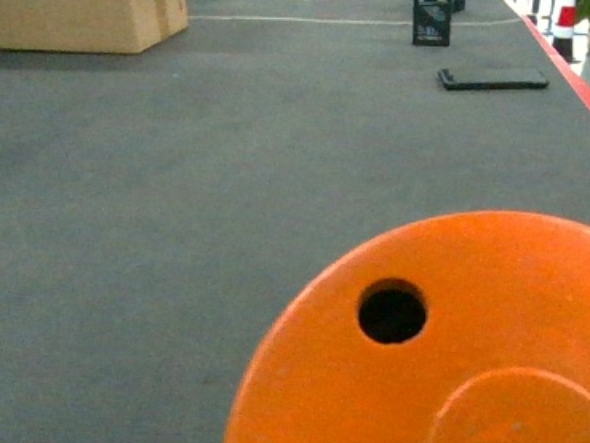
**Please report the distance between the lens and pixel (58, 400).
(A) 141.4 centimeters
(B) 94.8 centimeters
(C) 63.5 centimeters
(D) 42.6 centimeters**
D

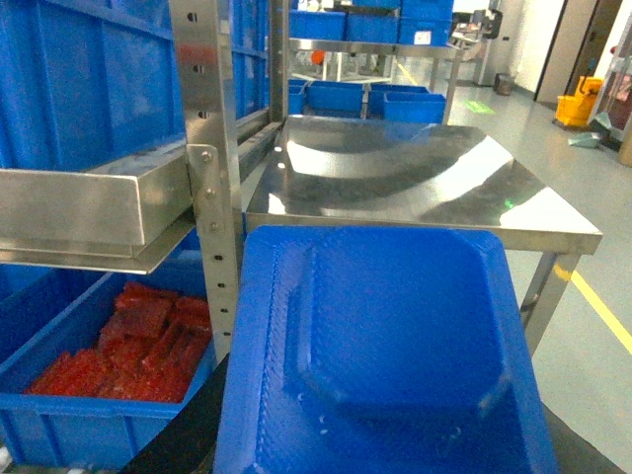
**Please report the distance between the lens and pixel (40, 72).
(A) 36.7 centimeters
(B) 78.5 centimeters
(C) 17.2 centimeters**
A

